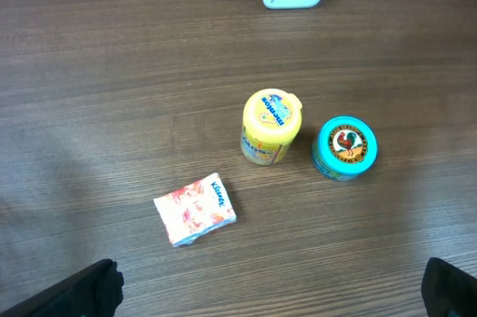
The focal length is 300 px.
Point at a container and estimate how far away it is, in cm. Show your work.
Pixel: (273, 117)
Endpoints: (243, 124), (299, 129)
Size in the image = √((299 - 243)² + (129 - 124)²) = 56 px
Real size ≈ 5.4 cm
Depth = focal length × real size / size in the image = 300 × 5.4 / 56 = 28.9 cm
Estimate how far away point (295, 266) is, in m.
0.338
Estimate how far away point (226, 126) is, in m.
0.375
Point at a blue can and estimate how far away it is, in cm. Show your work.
Pixel: (344, 144)
Endpoints: (328, 178), (362, 121)
Size in the image = √((362 - 328)² + (178 - 121)²) = 66 px
Real size ≈ 8.0 cm
Depth = focal length × real size / size in the image = 300 × 8.0 / 66 = 36.4 cm
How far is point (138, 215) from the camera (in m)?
0.330
